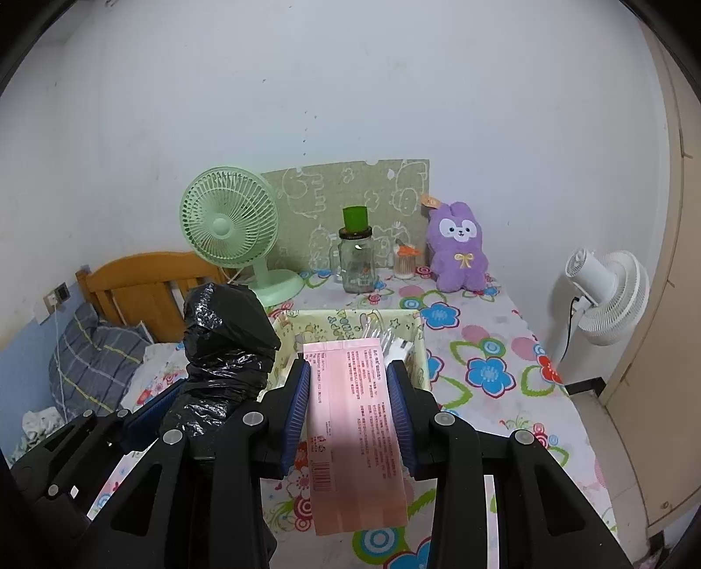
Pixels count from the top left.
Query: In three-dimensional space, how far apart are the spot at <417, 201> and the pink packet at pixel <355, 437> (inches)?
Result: 24.7in
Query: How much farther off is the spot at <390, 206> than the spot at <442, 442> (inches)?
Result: 22.5in
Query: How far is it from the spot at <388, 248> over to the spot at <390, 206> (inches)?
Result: 4.5in
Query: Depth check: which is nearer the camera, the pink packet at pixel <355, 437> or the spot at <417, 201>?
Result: the pink packet at pixel <355, 437>
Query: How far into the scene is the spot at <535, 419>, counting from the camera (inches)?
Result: 10.6in
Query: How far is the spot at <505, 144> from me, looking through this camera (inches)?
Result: 20.3in
